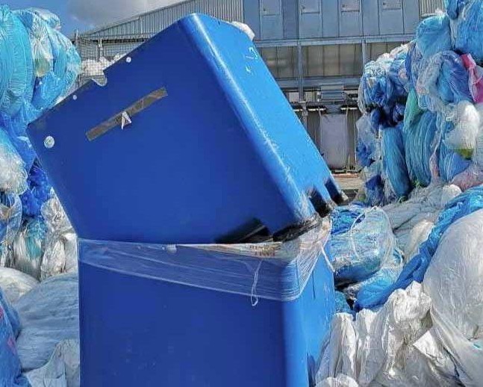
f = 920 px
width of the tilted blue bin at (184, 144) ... 1.1 m
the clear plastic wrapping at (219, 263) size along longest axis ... 1.2 m
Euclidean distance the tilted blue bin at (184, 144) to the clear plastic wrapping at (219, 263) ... 0.6 m
